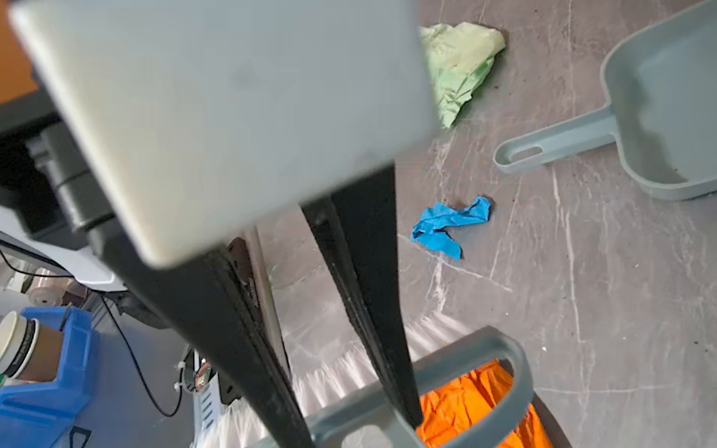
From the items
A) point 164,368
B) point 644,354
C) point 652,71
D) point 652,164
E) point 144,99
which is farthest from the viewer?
point 164,368

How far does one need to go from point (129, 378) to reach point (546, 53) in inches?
25.35

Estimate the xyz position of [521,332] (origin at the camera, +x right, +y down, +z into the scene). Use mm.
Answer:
(106, 66, 321)

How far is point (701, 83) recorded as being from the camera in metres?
0.308

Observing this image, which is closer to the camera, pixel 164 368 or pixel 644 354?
pixel 644 354

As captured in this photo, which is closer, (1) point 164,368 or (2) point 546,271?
(2) point 546,271

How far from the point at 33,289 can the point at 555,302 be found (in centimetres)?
96.8

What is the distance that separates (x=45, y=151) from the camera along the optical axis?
0.344 ft

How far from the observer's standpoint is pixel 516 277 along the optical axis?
34.2 cm

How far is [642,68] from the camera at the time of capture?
1.121 feet

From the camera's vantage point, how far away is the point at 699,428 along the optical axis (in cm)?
23.2

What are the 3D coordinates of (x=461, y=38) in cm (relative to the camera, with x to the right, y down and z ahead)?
(9.7, -16.1, 48.1)

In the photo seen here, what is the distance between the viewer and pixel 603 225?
0.314 metres

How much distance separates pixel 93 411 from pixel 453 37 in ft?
2.233

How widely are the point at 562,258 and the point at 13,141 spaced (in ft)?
0.985

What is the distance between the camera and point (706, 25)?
1.057ft

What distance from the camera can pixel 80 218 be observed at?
101 millimetres

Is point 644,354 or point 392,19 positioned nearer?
point 392,19

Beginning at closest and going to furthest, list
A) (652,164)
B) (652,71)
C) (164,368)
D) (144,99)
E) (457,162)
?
(144,99) → (652,164) → (652,71) → (457,162) → (164,368)

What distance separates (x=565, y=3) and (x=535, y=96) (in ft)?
0.277

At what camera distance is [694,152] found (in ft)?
0.958

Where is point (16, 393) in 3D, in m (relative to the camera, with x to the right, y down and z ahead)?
(-0.470, 0.221, 0.713)

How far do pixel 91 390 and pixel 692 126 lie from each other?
2.704 feet
